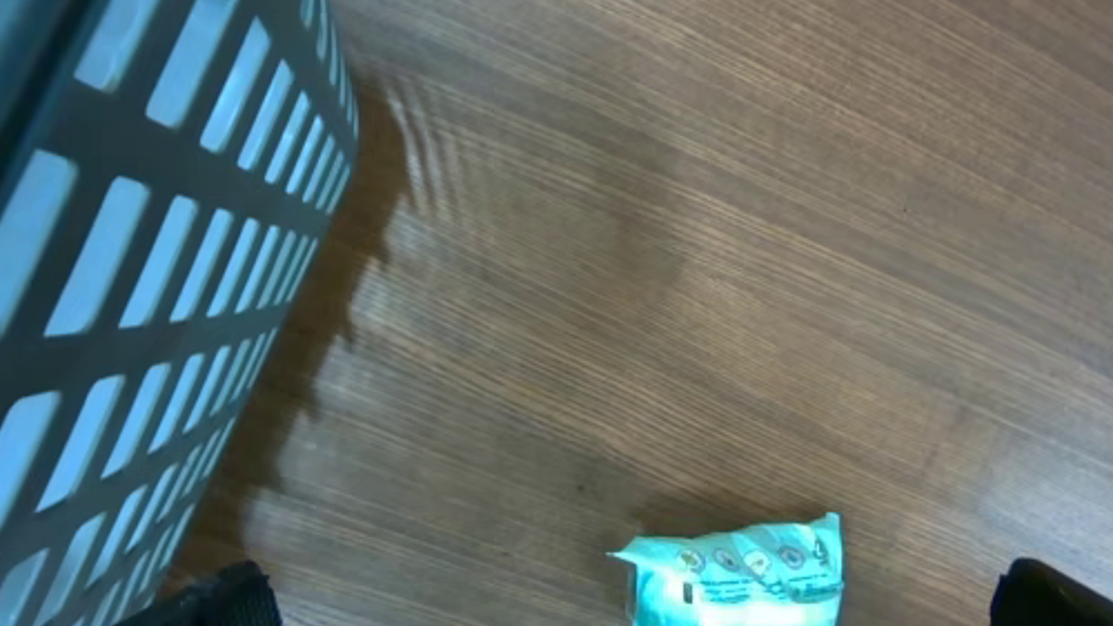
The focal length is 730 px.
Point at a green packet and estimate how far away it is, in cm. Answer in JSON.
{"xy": [733, 607], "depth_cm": 31.4}
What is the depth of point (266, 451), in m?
0.32
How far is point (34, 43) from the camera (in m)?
0.07
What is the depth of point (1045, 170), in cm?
37.3
